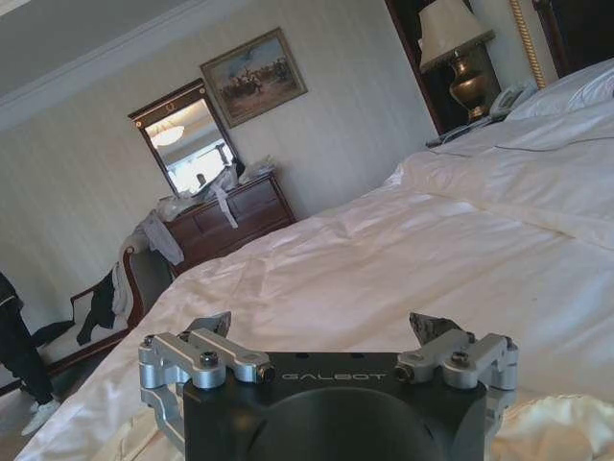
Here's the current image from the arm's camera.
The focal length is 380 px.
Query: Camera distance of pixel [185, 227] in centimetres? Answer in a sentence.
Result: The camera is 318 centimeters from pixel [185, 227].
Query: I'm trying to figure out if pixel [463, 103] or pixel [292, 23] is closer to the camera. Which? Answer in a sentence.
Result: It's pixel [463, 103].
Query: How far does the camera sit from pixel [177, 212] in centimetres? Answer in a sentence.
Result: The camera is 319 centimeters from pixel [177, 212].
